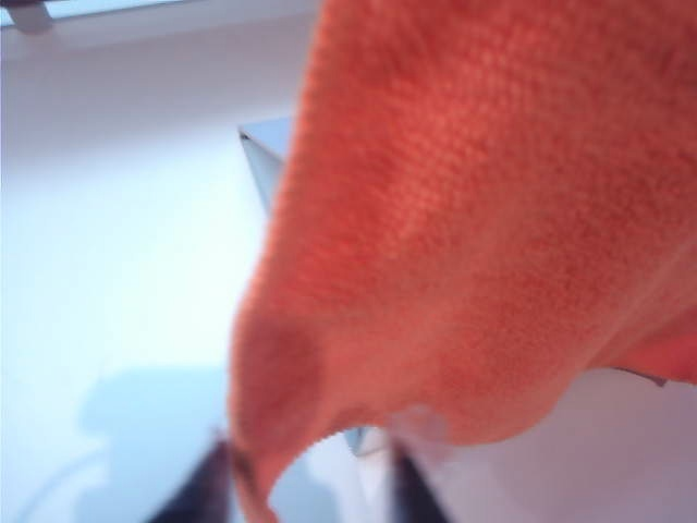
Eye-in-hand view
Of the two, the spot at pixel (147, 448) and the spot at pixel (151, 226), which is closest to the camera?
The closer one is the spot at pixel (147, 448).
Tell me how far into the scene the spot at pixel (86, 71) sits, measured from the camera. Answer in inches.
Roughly 13.1 inches.
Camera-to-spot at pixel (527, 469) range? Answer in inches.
Close to 9.8 inches.
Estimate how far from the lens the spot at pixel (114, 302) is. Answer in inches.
Looks like 10.3 inches.
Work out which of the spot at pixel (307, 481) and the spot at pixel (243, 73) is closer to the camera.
The spot at pixel (307, 481) is closer.
